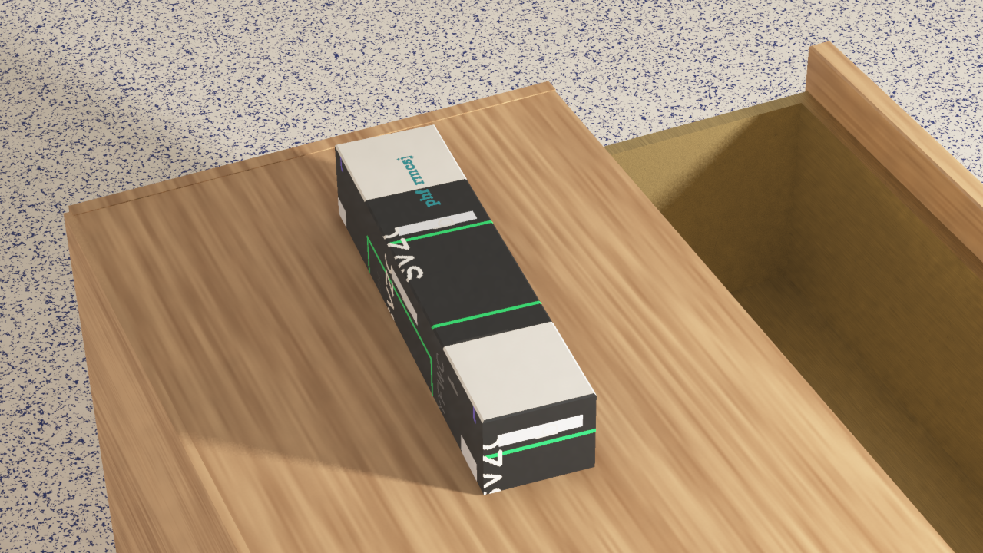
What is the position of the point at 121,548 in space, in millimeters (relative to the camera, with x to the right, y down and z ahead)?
(-181, 133, 1117)

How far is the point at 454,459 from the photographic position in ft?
2.89

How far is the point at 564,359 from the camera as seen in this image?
0.87m

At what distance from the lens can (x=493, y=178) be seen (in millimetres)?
1027

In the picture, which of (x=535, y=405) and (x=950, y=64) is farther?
(x=950, y=64)

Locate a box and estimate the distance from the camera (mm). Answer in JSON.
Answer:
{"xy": [465, 311], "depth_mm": 892}

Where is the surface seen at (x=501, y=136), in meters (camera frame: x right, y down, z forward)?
(0.005, -0.065, 1.053)

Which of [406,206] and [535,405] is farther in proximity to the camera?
[406,206]

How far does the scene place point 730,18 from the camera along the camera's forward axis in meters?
1.70

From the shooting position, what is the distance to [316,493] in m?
0.87

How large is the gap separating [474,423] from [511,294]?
0.07 meters

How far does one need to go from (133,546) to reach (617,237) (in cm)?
28.1

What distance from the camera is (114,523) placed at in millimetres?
1117

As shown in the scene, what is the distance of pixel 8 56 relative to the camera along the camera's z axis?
167.3cm

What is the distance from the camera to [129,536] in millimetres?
1084

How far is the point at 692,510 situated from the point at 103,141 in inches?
32.47

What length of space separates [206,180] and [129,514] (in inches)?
6.46

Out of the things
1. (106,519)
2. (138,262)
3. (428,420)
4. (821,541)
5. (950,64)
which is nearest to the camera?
(821,541)
